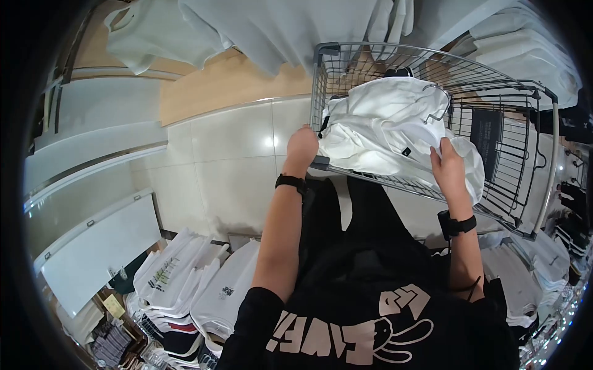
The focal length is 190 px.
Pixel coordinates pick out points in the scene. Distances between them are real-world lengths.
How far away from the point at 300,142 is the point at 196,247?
45.85 inches

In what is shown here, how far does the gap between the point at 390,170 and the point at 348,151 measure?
0.143m

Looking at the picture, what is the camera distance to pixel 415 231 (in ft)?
4.528

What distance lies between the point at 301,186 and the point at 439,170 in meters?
0.291

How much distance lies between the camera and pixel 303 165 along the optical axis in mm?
426

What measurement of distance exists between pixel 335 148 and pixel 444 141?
1.003 feet

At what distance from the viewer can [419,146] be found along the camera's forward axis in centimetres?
55.5

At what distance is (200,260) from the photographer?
1.038 metres

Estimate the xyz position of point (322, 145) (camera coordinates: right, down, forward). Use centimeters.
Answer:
(3.0, -13.7, 55.8)

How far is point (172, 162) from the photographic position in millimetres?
1515

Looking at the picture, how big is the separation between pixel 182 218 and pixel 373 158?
203.2 cm

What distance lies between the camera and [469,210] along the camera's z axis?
0.965ft

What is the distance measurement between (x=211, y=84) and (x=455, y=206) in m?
1.559

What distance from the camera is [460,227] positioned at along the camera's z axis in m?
0.292

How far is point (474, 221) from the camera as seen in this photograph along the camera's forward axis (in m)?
0.285

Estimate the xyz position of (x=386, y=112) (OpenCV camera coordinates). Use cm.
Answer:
(22.4, -24.0, 51.1)

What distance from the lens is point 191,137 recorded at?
1.389 m

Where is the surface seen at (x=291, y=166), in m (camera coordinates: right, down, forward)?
(-0.047, -0.054, 0.414)
